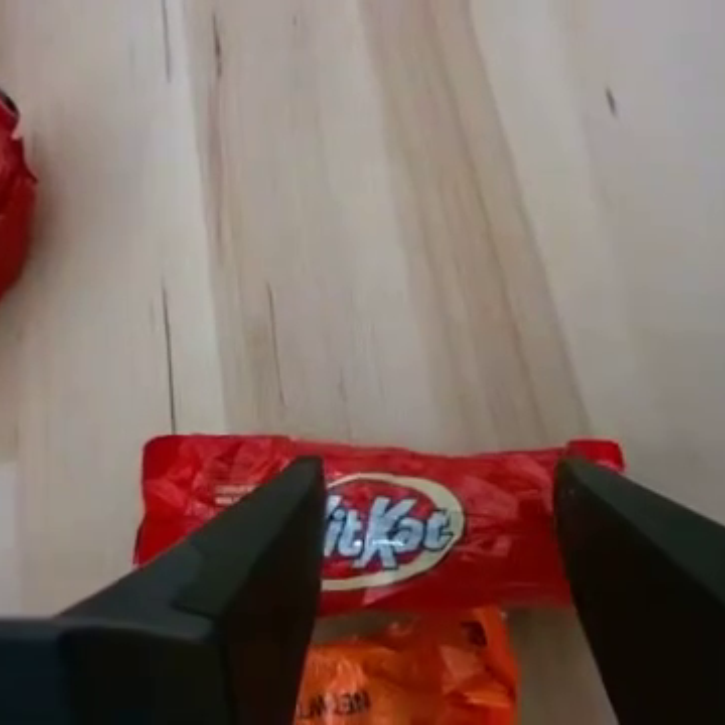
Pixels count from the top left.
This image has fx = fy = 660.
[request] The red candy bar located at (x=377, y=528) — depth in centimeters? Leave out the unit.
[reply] 11.2
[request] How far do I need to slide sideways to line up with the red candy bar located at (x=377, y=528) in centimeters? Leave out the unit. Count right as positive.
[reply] -1.1
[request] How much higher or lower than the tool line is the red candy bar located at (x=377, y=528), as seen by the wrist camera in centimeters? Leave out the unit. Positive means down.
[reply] 0.9
